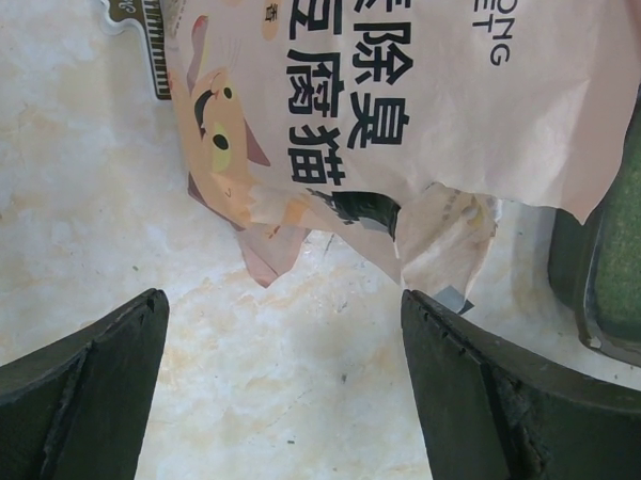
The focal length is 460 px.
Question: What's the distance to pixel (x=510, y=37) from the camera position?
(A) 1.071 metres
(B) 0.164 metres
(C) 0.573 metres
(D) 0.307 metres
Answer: B

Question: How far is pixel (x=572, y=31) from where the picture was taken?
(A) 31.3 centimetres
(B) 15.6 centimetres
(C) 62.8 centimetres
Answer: B

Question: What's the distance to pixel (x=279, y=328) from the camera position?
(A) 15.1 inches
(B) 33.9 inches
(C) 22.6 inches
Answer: A

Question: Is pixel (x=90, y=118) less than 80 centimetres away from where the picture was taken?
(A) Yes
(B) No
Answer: A

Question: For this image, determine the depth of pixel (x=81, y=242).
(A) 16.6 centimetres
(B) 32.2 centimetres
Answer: B

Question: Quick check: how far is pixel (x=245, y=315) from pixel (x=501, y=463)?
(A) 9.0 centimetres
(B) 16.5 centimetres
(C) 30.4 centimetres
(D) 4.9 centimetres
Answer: C

